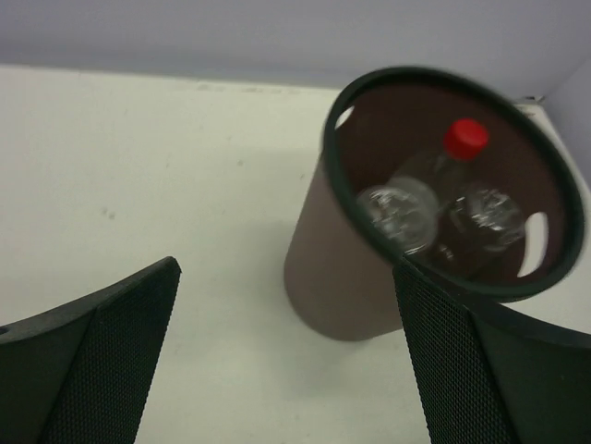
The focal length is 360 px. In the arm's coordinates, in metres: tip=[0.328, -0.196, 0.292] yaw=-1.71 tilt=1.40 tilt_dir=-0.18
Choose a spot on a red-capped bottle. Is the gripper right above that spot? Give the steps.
Red-capped bottle: at (464, 139)
Spot straight below the gripper: (236, 384)
Gap right in the image ≈ 0.152 m
Gap up in the image ≈ 0.154 m
Image right, in the arm's axes = (cos(yaw), sin(yaw)) = (cos(-1.71), sin(-1.71)) = (-0.139, -0.990)
Image up, in the arm's axes = (-sin(yaw), cos(yaw)) = (0.990, -0.139)
Move = gap right × image right + gap up × image up = 0.152 × (-0.139, -0.990) + 0.154 × (0.990, -0.139) = (0.131, -0.172) m
New position = tip + move = (0.328, -0.196) + (0.131, -0.172) = (0.459, -0.368) m
Length of the move = √(0.131² + (-0.172)²) = 0.216 m
Lined up (within 0.02 m)? 0.216 ≥ 0.02, so no
